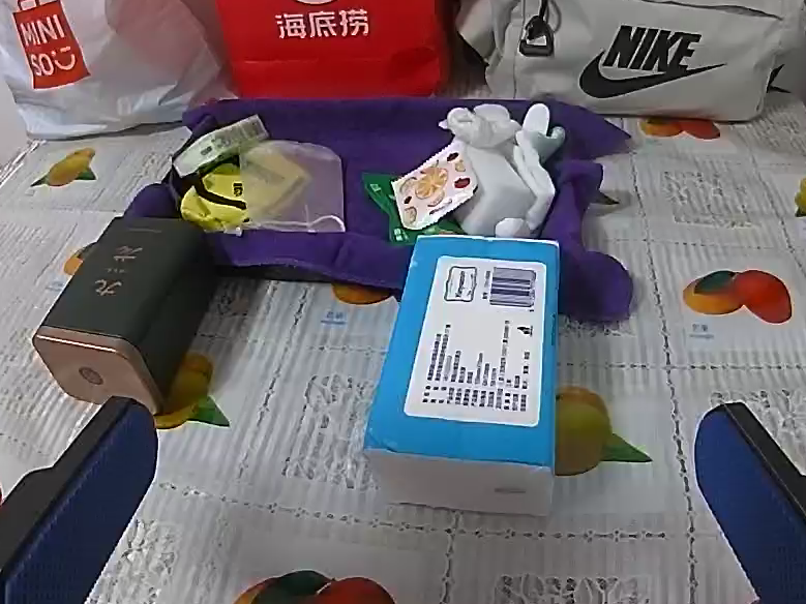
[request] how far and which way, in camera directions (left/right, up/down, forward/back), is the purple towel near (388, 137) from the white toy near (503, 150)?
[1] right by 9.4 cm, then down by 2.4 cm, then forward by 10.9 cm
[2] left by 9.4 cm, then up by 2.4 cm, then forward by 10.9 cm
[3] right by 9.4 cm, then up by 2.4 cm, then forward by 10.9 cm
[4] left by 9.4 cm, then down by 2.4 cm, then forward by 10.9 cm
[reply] 2
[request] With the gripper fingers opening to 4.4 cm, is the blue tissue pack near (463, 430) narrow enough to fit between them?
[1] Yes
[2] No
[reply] 2
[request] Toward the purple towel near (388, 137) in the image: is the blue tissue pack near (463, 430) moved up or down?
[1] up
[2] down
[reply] 1
